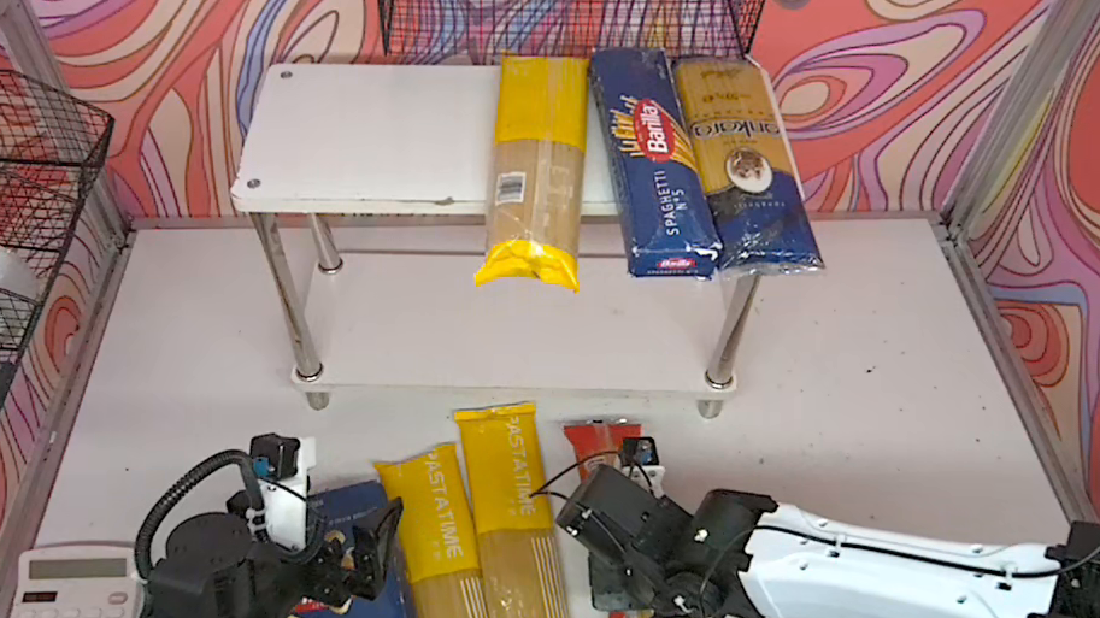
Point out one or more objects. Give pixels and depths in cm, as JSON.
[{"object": "blue clear spaghetti bag", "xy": [763, 225], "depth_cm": 70.6}, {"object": "blue Barilla spaghetti box", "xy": [671, 230], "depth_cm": 69.0}, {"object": "yellow spaghetti bag barcode", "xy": [535, 221], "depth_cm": 70.9}, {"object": "white two-tier shelf", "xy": [377, 292], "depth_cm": 110.8}]
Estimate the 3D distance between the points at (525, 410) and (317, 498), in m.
0.271
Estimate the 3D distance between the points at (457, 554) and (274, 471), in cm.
28.9
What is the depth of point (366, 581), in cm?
71.6
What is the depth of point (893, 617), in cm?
52.0
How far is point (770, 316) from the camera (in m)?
1.144
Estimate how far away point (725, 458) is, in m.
1.007
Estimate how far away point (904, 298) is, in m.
1.170
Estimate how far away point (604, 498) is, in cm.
66.0
